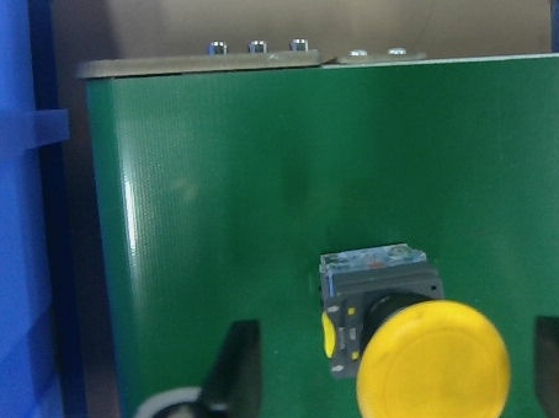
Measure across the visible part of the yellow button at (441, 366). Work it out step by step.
True size ≈ 3.9 cm
Endpoints: (360, 366), (509, 366)
Apparent size = 509 - 360 = 149 px
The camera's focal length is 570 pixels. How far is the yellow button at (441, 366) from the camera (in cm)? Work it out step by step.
Depth = focal length × true size / apparent size = 570 × 3.9 / 149 = 14.9 cm
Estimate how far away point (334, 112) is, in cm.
19.9
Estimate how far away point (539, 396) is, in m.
0.15
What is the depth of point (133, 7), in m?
0.26
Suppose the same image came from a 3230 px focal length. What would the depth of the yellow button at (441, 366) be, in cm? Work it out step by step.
Depth = focal length × true size / apparent size = 3230 × 3.9 / 149 = 84.5 cm
